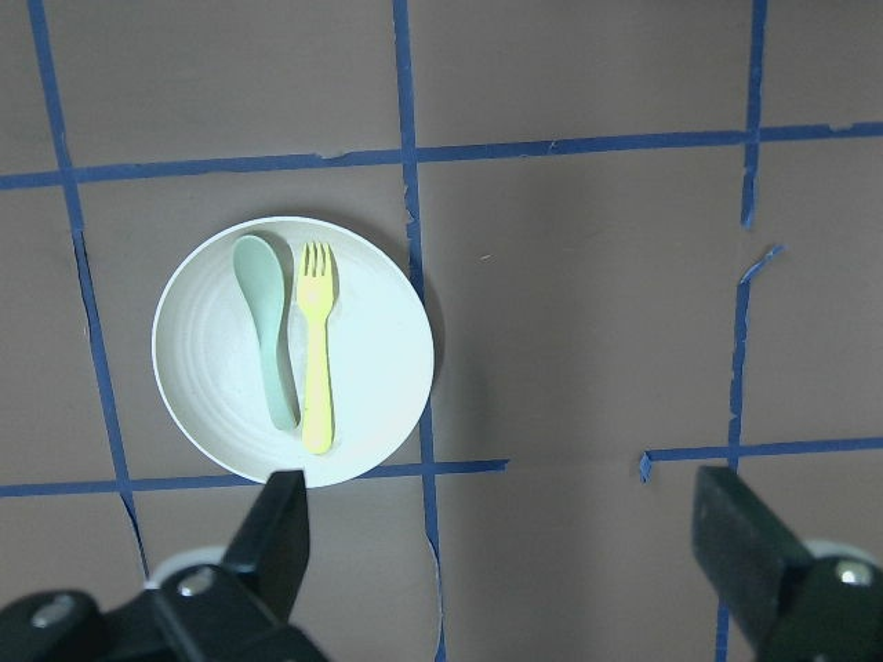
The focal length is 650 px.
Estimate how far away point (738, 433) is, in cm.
50.1
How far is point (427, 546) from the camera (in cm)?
52.2
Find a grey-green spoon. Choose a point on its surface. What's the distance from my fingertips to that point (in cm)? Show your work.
Where the fingertips would meet: pixel (498, 485), depth ≈ 15.9 cm
Grey-green spoon: pixel (255, 262), depth ≈ 45.1 cm
Forward = object depth - fingertip depth = 45.1 - 15.9 = 29.2 cm
Right of the fingertips ≈ -14.9 cm
Down from the fingertips ≈ -8.5 cm
Straight-line distance = √(forward² + right² + down²) = √(29.2² + (-14.9)² + (-8.5)²) = 33.9 cm
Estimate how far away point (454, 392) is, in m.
0.49
